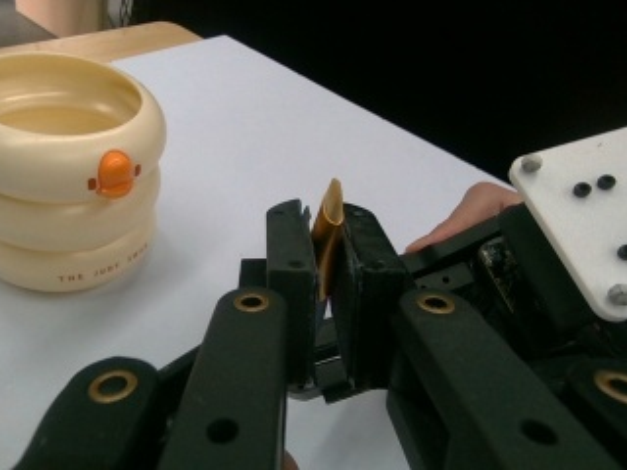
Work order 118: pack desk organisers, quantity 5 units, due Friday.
[request] The surface at x=616, y=167 or the cup located at x=44, y=167, farther from camera?
[reply] cup located at x=44, y=167
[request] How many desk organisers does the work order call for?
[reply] The work order calls for 5 units.
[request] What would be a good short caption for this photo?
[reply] Robot gripper at work on a white table
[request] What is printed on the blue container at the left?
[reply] The container is cream, with red lettering.
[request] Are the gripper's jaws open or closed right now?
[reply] The jaws are nearly closed, with a thin gold-coloured item pinched between them.
